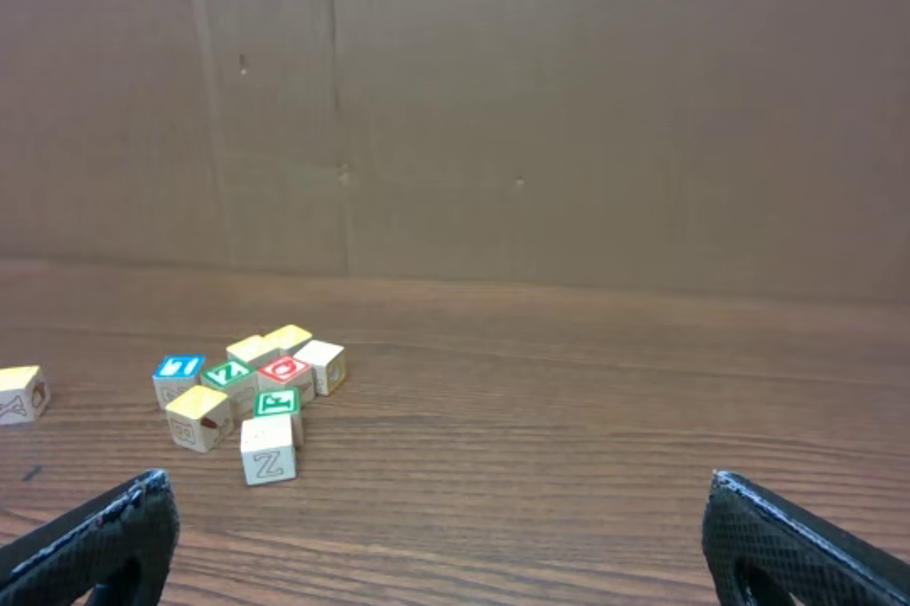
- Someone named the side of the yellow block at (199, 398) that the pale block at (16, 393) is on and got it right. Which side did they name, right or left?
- left
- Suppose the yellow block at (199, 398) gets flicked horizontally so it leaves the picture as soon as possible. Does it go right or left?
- left
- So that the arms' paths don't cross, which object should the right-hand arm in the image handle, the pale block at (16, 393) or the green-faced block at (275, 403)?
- the green-faced block
